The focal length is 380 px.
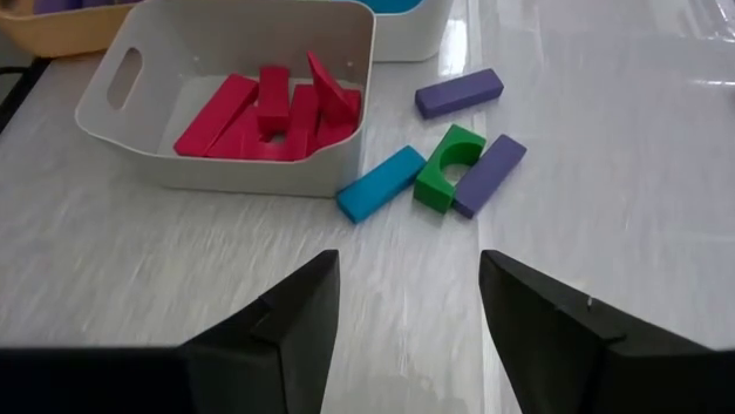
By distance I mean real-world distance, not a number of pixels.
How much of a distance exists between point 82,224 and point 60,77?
178 mm

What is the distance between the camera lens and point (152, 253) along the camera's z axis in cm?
29.8

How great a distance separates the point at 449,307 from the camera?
0.890 feet

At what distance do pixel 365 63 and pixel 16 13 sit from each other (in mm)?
348

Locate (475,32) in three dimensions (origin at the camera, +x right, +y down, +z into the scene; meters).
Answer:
(0.111, -0.179, 0.394)

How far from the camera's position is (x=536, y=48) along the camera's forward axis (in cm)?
38.1

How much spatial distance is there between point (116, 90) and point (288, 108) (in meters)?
0.149

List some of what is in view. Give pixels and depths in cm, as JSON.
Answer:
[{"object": "red blocks", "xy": [270, 112], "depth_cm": 31.6}, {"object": "blue block", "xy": [381, 182], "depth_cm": 29.8}, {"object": "purple block", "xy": [489, 174], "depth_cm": 30.0}, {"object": "green arch-shaped block", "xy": [449, 164], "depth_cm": 31.8}, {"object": "grey tray", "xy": [170, 158], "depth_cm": 26.5}]

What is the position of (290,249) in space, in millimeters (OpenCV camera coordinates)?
(-59, 32, 295)

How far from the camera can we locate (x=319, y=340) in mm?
86

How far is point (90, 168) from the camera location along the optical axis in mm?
335

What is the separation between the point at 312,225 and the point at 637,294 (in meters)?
0.241

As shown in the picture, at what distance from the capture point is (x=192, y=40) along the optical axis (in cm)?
34.0

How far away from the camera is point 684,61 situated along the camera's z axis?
0.365 m

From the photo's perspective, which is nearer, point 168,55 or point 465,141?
point 465,141

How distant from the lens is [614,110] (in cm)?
34.2

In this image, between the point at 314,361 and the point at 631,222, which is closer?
the point at 314,361

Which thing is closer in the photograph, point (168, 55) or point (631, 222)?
point (631, 222)
